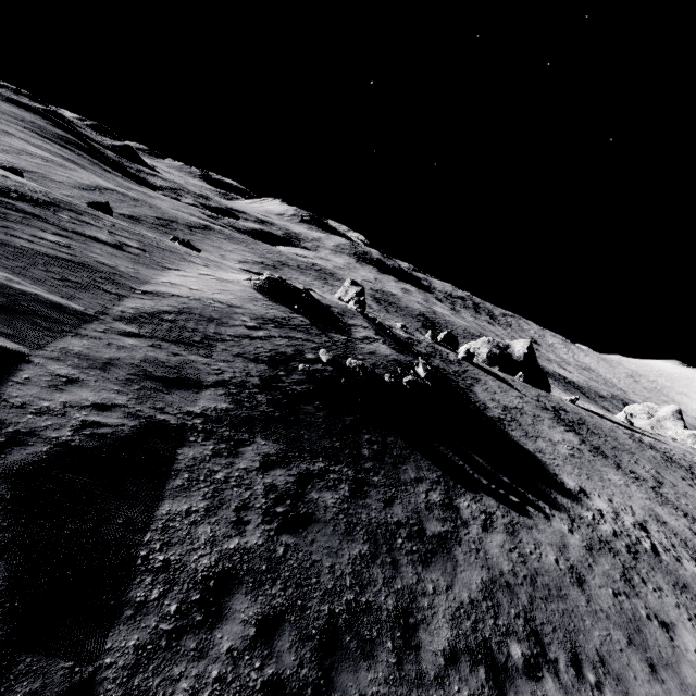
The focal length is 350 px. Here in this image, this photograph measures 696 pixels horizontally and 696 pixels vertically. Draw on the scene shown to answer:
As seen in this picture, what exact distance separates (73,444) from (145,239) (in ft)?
67.2

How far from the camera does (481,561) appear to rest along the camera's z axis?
10.6 meters

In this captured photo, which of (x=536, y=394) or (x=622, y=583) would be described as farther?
(x=536, y=394)

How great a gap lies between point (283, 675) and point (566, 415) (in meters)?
39.8

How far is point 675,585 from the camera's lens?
14.5m

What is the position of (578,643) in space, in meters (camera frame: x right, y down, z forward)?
(6.19, 7.95, 9.37)

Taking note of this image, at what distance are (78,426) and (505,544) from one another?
13.0 m

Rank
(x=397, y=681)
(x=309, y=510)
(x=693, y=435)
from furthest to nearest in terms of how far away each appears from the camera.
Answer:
(x=693, y=435), (x=309, y=510), (x=397, y=681)

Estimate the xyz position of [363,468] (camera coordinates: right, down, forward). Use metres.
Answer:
(0.55, 4.17, 12.08)

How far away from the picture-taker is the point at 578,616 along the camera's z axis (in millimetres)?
10344

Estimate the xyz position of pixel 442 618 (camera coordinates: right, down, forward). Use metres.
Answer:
(2.17, 6.23, 8.02)

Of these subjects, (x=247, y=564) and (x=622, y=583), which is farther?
(x=622, y=583)

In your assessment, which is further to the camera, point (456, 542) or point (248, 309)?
point (248, 309)

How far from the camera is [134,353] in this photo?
35.2ft

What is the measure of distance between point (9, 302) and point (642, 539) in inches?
1067

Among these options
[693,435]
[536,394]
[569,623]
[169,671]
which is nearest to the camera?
[169,671]

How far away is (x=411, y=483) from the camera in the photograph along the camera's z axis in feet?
41.8

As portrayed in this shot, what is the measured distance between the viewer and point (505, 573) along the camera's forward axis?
10641 mm

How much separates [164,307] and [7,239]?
5541 mm

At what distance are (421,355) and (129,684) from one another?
93.1 feet

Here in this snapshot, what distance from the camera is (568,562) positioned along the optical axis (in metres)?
12.7

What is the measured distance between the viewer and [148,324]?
12945 millimetres

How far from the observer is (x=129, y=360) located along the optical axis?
406 inches
